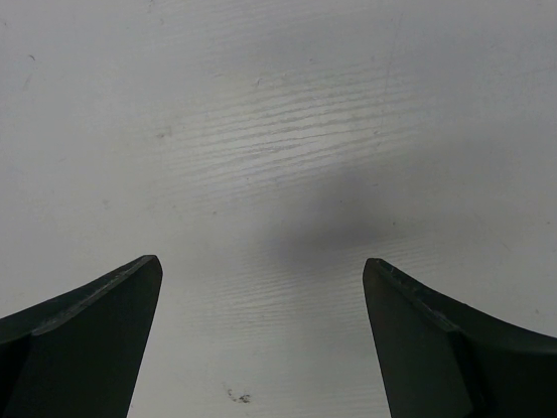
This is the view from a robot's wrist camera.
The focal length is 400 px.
**Tell me the distance from the viewpoint to point 296,145. Use inches.**
9.6 inches

**Between point 366,337 and point 128,334, which is nearer the lens?**
point 128,334

**Work out how far point 133,22 is from point 366,337. Use inches.**
9.8 inches

**Compute the depth of point 403,62 in camera coordinates. Use inches.**
9.1 inches

